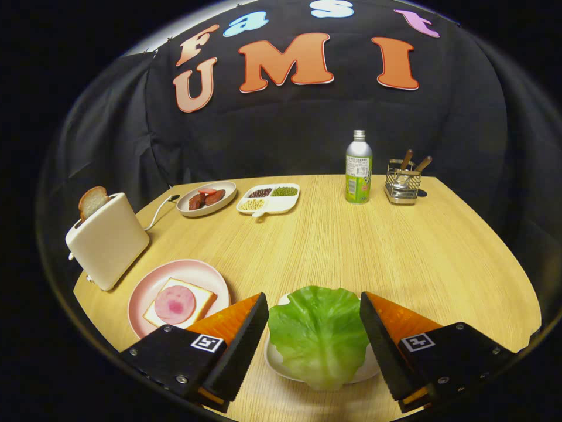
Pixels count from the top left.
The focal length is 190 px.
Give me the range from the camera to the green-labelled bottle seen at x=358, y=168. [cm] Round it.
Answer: 38
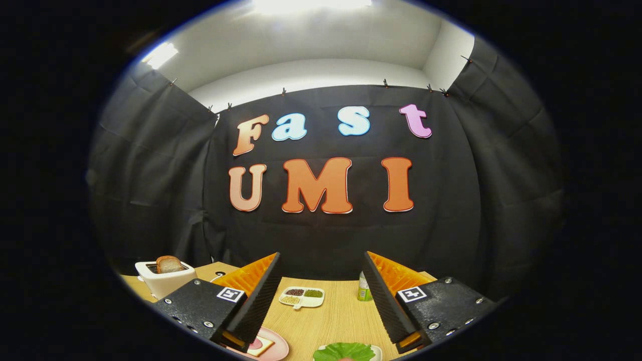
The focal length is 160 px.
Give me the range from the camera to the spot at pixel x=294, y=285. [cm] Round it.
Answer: 57
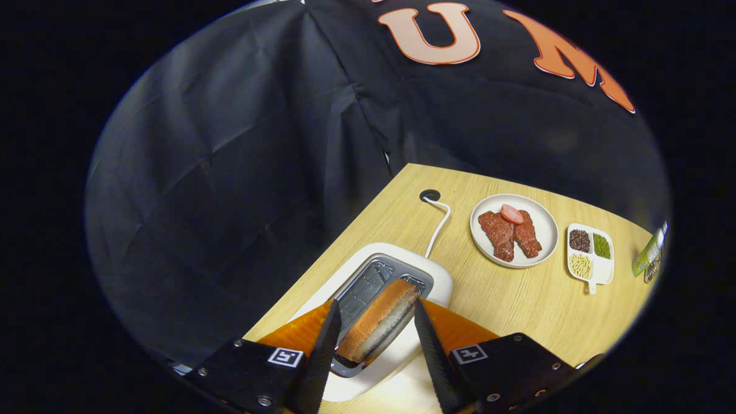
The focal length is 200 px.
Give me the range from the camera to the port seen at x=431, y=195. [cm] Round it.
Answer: 51
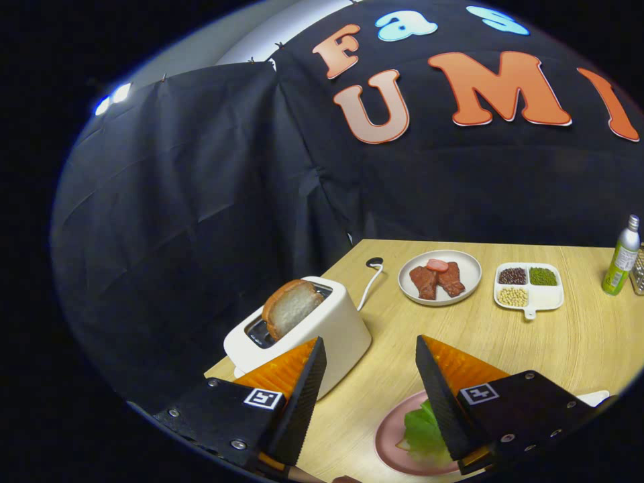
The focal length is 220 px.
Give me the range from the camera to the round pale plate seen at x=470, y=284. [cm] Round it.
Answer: 38
